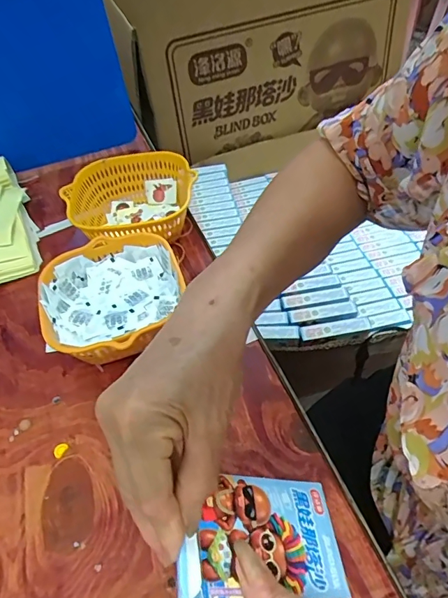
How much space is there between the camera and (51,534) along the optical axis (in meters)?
0.34

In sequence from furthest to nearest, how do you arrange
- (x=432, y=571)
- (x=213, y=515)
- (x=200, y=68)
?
(x=200, y=68) → (x=432, y=571) → (x=213, y=515)

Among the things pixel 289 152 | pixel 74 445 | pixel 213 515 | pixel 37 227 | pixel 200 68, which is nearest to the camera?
pixel 213 515

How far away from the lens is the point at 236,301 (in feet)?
0.81

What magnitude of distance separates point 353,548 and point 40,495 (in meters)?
0.25

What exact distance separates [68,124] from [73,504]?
0.62 meters

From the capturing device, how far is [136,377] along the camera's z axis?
8.80 inches

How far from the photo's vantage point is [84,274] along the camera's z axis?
0.47 meters

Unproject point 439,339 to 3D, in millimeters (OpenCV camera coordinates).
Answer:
(112, 21, 227)

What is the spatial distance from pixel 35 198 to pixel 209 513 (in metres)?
0.54

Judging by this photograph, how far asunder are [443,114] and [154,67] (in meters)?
0.66

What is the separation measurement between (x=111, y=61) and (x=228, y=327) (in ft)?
1.76

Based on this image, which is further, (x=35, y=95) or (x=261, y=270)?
(x=35, y=95)

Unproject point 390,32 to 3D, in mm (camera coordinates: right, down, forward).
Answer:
(323, -517, 845)

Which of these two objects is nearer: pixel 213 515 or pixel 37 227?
pixel 213 515

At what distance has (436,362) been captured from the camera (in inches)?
9.24

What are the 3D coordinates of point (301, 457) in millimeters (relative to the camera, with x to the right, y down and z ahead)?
(64, 132, 361)

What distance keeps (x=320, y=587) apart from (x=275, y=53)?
2.670 feet

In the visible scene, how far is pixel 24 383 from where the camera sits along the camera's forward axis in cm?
43.2

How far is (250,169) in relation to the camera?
35.12 inches

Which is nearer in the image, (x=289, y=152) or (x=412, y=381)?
(x=412, y=381)

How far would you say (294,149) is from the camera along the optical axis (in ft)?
2.98

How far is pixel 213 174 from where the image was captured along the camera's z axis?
81.0 centimetres
